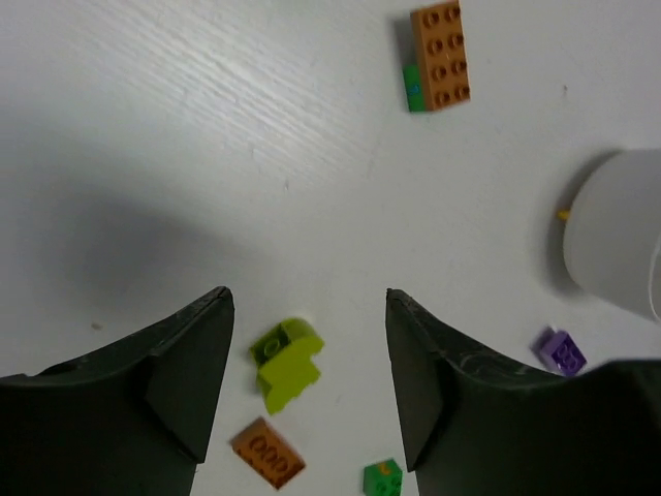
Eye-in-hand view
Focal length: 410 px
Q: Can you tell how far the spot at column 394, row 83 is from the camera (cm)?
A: The spot at column 394, row 83 sits about 28.6 cm away.
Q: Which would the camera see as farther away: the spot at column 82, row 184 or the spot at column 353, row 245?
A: I think the spot at column 353, row 245.
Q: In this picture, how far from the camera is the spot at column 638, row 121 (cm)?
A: That's 39.2 cm.
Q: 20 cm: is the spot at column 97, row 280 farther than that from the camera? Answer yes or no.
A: yes
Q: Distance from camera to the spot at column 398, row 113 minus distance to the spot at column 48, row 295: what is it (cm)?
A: The gap is 5.2 cm.
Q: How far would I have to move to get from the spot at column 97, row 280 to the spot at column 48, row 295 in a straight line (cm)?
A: About 2.8 cm, straight-line.
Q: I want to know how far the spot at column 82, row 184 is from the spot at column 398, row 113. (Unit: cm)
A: Approximately 21.2 cm.
